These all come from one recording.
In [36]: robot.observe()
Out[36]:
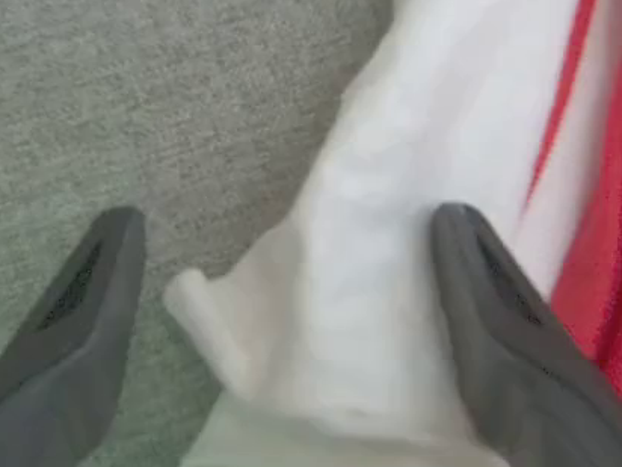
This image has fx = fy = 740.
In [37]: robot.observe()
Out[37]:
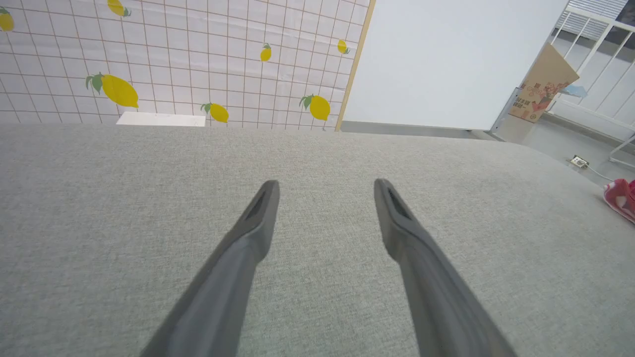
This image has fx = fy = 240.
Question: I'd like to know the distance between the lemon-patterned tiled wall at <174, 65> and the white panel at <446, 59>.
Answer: That's roughly 1010 millimetres.

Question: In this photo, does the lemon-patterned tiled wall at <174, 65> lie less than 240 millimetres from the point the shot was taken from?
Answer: No

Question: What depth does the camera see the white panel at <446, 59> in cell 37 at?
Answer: About 1010 millimetres from the camera.

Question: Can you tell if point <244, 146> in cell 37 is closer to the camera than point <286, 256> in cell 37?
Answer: No

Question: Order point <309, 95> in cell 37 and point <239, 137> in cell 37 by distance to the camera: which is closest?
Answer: Point <239, 137> in cell 37, it seems.

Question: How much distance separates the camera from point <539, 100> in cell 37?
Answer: The camera is 1982 millimetres from point <539, 100> in cell 37.

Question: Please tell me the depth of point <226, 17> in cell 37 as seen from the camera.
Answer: 570 millimetres.

